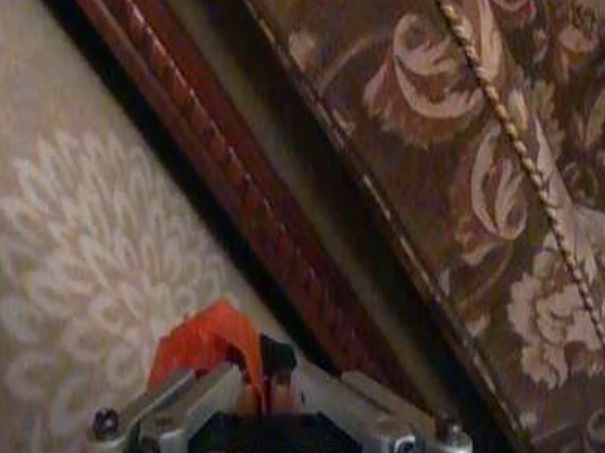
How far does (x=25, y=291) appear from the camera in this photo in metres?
0.463

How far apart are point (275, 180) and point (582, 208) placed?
98.1cm

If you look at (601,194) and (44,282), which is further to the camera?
(601,194)

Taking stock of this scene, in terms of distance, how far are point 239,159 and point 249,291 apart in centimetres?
23.1

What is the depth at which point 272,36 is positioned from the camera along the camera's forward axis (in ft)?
1.840

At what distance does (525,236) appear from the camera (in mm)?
714

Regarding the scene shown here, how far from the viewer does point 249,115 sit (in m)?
0.689

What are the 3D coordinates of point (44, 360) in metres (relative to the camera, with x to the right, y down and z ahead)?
(-0.242, 0.095, 0.456)

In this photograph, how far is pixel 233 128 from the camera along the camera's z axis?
68.8 cm

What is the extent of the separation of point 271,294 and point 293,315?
0.231 feet

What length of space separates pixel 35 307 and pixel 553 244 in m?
0.648

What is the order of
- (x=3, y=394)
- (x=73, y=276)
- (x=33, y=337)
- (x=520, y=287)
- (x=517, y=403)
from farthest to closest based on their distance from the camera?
(x=517, y=403), (x=520, y=287), (x=73, y=276), (x=33, y=337), (x=3, y=394)

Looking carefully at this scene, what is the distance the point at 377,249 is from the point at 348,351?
0.499 ft

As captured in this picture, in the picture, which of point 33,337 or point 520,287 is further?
point 520,287

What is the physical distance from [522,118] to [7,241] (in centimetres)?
60.0

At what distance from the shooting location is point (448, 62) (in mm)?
600

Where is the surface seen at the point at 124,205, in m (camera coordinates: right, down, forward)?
(-0.233, -0.021, 0.644)

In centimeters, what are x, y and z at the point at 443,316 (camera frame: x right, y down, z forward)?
(19.1, 9.2, 74.6)

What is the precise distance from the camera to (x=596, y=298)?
31.98 inches

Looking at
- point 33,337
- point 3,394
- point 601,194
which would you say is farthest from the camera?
point 601,194

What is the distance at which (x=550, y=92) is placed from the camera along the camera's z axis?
1.341 m

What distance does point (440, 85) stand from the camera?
60.7cm

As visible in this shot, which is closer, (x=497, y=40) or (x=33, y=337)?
(x=33, y=337)
